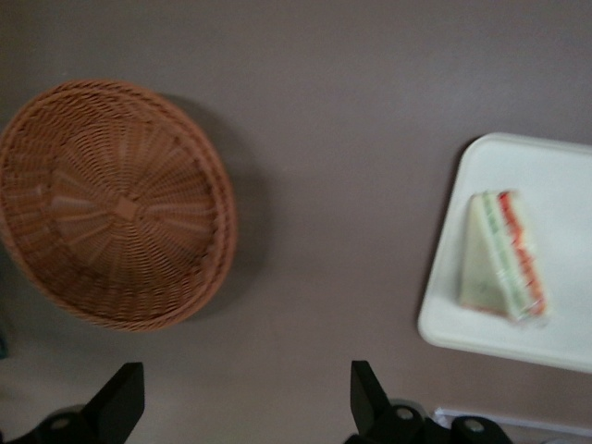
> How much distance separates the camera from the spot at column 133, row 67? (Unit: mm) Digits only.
415
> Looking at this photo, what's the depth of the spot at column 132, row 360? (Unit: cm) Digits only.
50.8
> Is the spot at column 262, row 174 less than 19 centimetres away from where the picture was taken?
no
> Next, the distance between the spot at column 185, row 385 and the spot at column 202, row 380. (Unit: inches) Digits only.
1.1
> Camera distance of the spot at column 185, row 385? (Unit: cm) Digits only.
51.1
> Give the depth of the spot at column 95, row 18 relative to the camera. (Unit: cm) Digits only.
40.7
